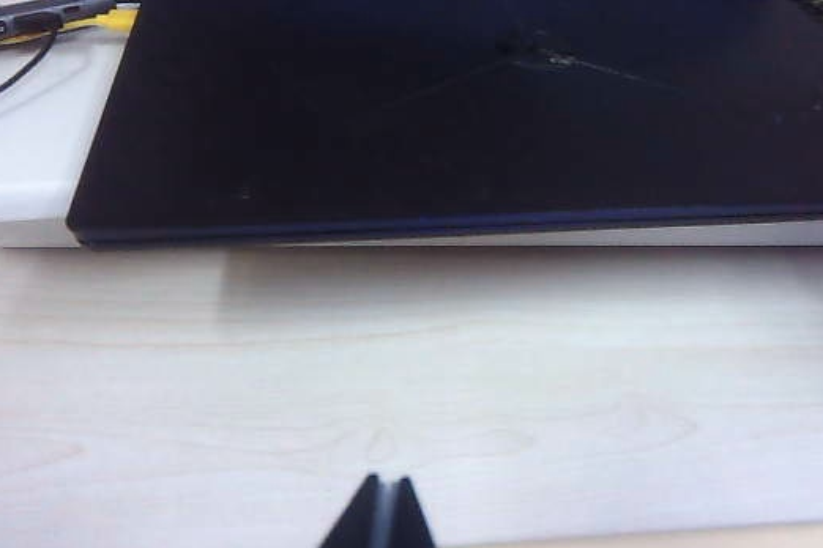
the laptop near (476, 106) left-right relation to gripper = right
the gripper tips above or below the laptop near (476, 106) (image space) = below
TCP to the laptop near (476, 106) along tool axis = 8.5 in
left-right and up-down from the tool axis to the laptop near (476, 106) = right: 0.6 in and down: 1.2 in
